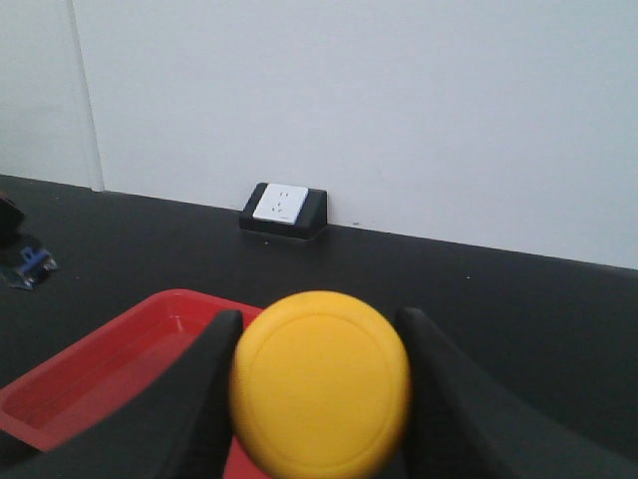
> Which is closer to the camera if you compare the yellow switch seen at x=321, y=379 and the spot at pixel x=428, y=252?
Pretty sure it's the yellow switch seen at x=321, y=379.
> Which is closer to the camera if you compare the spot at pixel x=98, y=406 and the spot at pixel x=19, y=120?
Pretty sure it's the spot at pixel x=98, y=406.
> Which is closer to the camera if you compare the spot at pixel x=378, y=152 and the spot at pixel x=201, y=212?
Pretty sure it's the spot at pixel x=378, y=152.
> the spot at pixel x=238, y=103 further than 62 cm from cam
Yes.
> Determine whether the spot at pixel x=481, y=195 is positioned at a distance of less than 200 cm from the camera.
Yes.
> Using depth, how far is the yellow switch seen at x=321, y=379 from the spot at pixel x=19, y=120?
Around 138.2 cm.
